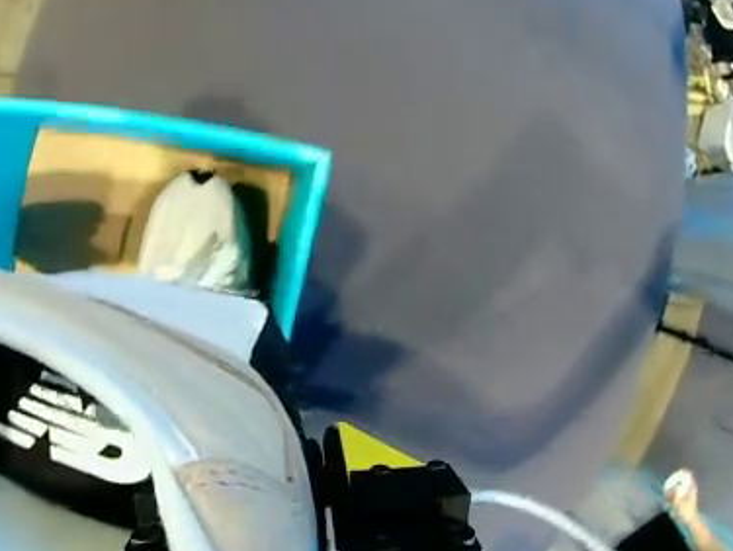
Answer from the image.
In this photo, of point x=83, y=110 and point x=544, y=32, the one closer to the camera is point x=83, y=110.
Point x=337, y=213 and point x=530, y=546 differ in depth, and the closer of them is point x=337, y=213.
The distance from the camera to point x=188, y=247 is 30.9 centimetres.
From where the picture was taken, point x=477, y=299 is about 47.8 centimetres away.
